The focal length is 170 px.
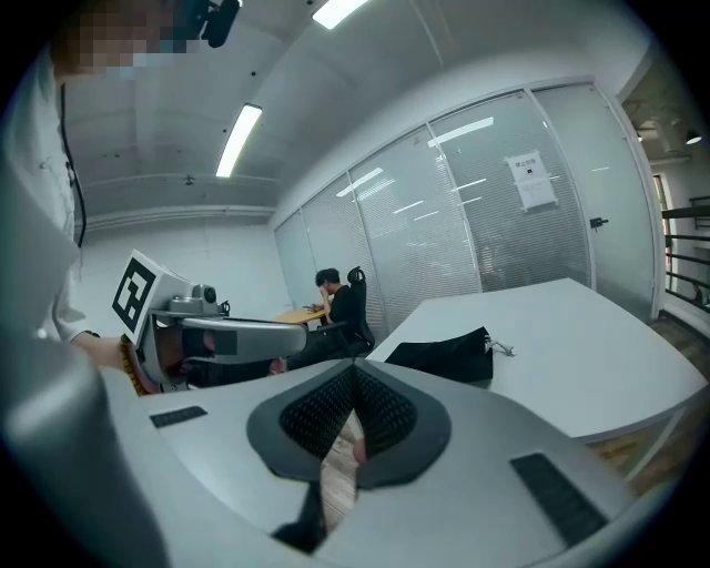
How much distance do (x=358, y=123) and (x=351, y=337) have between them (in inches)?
104.39

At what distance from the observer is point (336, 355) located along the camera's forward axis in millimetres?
1427

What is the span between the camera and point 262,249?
324.3 centimetres

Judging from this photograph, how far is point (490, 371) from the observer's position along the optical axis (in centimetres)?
32.3

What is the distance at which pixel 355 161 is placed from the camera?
6.160 feet

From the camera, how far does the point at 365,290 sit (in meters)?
1.613

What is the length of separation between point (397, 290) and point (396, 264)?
0.289 m

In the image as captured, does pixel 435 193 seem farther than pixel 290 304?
No

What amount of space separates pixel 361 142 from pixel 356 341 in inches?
93.64

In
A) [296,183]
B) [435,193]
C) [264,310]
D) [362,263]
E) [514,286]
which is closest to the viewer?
[514,286]

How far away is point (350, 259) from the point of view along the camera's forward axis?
2.218 meters

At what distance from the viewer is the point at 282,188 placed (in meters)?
2.976

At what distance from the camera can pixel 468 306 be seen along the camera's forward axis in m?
0.814

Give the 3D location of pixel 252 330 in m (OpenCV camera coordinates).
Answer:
(-0.082, 0.039, 0.117)

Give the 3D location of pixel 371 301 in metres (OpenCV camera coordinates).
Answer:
(0.181, 0.267, 2.114)

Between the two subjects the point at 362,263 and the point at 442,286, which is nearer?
the point at 442,286

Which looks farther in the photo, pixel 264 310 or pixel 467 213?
pixel 264 310

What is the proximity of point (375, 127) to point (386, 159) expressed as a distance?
51.5 centimetres

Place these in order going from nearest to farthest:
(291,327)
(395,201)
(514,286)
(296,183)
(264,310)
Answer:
1. (291,327)
2. (514,286)
3. (395,201)
4. (296,183)
5. (264,310)

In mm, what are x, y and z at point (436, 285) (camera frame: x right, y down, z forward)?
(802, 56, 1602)

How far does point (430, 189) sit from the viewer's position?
1453 millimetres

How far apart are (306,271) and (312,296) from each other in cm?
45.4

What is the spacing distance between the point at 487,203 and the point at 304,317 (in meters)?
2.061
